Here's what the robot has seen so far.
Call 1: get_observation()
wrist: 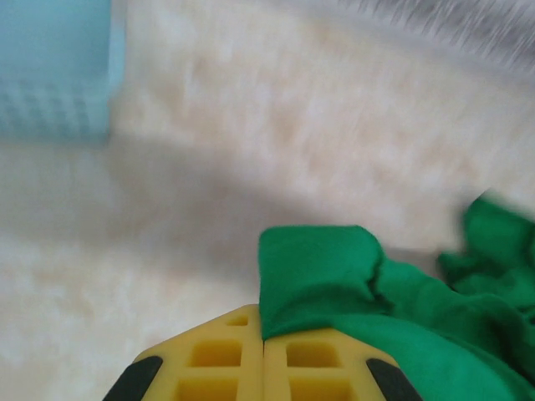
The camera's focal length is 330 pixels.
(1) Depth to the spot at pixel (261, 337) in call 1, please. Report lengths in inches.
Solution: 2.8
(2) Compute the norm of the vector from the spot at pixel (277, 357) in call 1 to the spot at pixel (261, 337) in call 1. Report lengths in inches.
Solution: 0.3
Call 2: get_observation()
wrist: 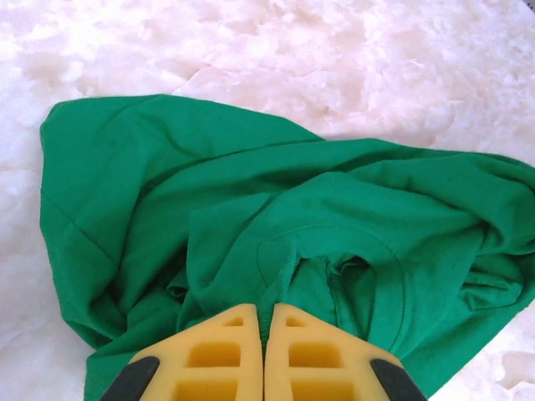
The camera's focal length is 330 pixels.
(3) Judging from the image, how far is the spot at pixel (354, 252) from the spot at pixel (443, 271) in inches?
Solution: 2.1
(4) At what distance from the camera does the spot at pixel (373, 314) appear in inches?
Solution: 7.7
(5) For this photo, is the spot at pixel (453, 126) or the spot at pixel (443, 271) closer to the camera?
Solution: spot at pixel (443, 271)
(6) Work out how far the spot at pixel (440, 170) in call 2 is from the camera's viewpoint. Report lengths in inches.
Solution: 8.9
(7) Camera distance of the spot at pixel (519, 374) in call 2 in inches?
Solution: 10.7
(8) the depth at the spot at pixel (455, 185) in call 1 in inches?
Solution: 17.3
